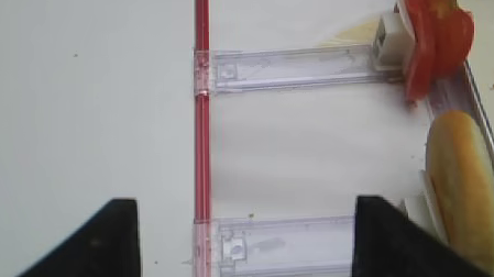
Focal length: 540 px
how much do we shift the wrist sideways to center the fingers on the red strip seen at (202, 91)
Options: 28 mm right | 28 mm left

28 mm left

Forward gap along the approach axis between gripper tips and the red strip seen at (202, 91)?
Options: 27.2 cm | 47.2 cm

27.2 cm

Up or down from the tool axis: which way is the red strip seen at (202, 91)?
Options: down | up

down

